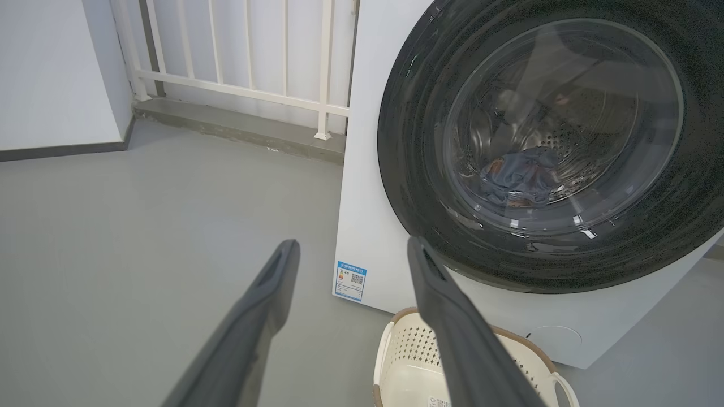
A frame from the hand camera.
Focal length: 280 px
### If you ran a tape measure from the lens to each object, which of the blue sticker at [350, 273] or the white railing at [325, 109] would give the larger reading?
the white railing

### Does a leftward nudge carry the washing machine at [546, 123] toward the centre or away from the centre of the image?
toward the centre

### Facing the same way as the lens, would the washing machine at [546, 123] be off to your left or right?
right

